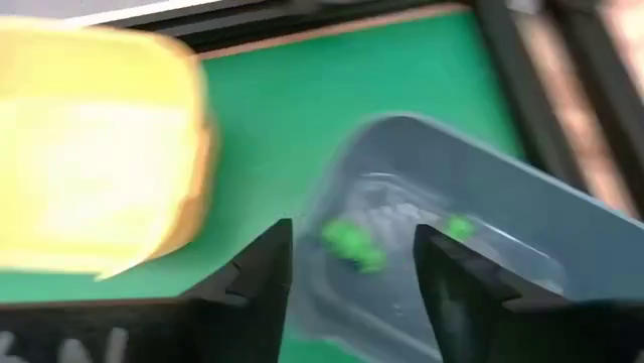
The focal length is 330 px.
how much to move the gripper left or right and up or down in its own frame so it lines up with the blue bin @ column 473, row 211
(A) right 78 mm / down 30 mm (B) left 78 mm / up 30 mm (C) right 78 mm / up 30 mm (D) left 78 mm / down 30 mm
(A)
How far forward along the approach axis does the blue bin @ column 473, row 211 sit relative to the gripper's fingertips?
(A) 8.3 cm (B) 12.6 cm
(A)
